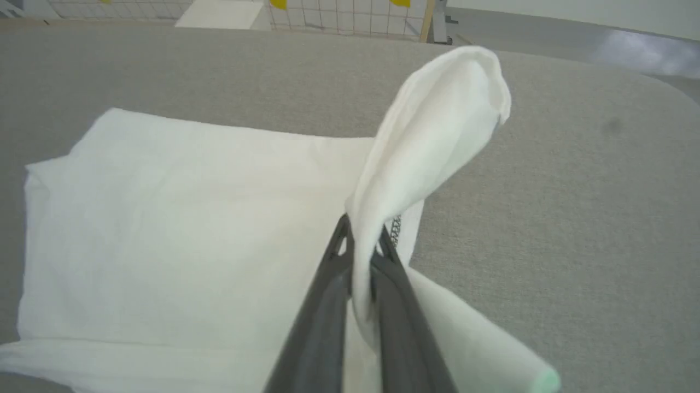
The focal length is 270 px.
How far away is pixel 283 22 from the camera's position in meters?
0.815

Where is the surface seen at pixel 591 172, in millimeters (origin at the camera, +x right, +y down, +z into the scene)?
(207, -20, 223)

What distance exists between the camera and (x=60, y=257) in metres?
0.189

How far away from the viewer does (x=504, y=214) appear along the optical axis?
0.658 feet

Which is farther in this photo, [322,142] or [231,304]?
[322,142]

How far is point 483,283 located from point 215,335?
17.6cm

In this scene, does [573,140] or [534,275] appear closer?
[534,275]

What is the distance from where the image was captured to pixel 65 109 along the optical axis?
0.262 m

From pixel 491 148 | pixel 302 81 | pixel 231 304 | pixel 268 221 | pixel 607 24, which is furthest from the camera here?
pixel 607 24

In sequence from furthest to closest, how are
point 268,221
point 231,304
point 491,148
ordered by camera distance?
point 491,148 > point 268,221 > point 231,304

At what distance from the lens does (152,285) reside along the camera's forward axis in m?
0.180

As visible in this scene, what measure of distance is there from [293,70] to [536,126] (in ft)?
0.810

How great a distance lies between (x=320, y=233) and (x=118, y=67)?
0.316 metres

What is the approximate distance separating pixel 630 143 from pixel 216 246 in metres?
0.379

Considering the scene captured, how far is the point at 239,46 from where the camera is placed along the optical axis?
0.314 metres

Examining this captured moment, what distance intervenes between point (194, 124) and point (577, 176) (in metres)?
0.341

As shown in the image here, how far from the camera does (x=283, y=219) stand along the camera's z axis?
0.201 metres

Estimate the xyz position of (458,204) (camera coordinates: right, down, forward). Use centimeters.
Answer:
(8.3, 0.7, 20.4)

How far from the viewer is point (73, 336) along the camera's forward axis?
16.5cm

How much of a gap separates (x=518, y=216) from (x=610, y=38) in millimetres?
1128

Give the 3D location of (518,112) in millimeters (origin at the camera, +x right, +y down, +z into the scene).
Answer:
(162, -80, 254)

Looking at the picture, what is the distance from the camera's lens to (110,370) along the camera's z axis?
0.157 m

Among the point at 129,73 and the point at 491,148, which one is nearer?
the point at 491,148
